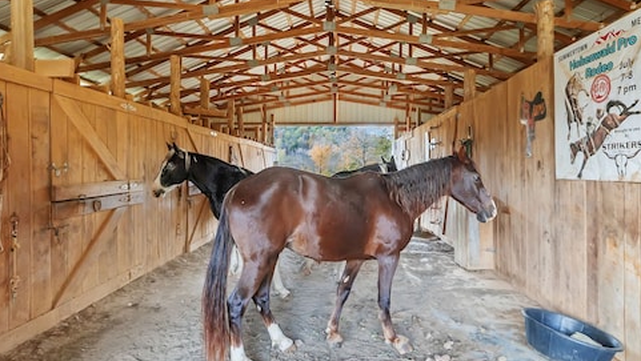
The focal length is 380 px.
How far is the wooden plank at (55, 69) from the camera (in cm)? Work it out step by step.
Edges: (34, 67), (76, 67)
Actual span ≈ 35.6 cm
Apparent span = 76 − 34 = 42 px
Depth = focal length × actual span / apparent span = 380 × 35.6 / 42 = 322.1 cm
